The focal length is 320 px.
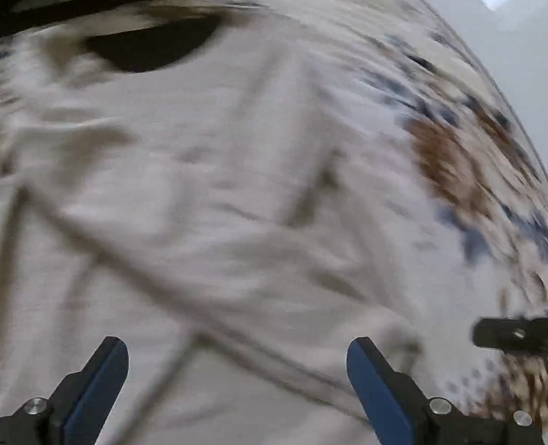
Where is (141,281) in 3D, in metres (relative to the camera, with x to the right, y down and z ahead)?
(-0.084, 0.037, 0.188)

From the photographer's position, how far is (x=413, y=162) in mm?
311

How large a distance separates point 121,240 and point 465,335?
291mm

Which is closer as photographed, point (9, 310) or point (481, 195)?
point (9, 310)

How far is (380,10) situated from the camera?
1.512 feet

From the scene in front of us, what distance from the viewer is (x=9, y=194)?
0.193 metres

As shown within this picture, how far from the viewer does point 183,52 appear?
0.990 feet

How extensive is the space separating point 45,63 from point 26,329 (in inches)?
11.59

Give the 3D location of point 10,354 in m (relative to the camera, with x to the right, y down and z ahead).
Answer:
(-0.167, 0.083, 0.139)

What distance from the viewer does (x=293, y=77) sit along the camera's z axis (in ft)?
1.071

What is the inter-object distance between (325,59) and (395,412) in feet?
1.241

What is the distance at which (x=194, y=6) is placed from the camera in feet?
1.148

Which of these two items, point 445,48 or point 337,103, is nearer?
point 337,103

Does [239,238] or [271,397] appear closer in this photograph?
[271,397]

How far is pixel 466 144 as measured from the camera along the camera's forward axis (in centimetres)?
36.0

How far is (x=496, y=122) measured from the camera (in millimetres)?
420

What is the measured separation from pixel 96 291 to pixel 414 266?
24.1 cm

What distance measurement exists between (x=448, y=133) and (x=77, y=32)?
486mm

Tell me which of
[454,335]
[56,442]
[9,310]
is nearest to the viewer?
[56,442]

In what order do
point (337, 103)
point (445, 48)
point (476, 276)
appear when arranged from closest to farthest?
point (476, 276) → point (337, 103) → point (445, 48)

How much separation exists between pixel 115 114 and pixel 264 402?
26.2cm

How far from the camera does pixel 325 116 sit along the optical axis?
0.311 meters

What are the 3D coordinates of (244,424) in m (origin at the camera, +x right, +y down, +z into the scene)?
(-0.015, 0.123, 0.166)
